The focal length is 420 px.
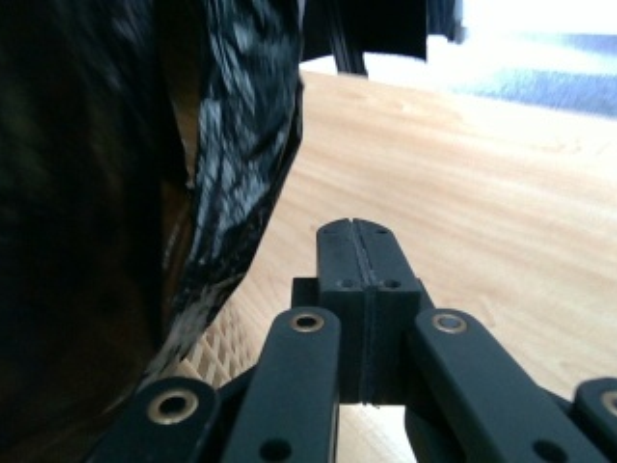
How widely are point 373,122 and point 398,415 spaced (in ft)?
0.927

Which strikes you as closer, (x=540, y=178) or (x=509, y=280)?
(x=509, y=280)

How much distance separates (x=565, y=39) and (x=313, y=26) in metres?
0.926

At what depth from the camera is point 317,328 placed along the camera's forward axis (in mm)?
71

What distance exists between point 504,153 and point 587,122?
72 millimetres

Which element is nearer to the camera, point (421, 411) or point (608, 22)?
point (421, 411)

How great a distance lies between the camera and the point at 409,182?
0.341 metres

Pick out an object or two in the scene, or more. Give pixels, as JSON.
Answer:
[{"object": "bag", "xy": [226, 145]}]

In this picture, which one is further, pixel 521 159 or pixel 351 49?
pixel 351 49

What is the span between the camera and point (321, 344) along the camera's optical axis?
0.066 metres

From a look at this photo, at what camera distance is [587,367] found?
21.0cm

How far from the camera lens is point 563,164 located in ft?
1.007

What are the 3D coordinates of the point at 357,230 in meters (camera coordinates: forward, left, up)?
(0.118, -0.014, 0.000)

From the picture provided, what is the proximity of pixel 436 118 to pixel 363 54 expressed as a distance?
1.325 meters

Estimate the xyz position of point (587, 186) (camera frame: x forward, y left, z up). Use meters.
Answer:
(0.287, -0.195, 0.032)

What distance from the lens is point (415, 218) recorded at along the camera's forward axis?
0.312 m

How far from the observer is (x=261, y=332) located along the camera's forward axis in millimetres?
281

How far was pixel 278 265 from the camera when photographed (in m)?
0.318
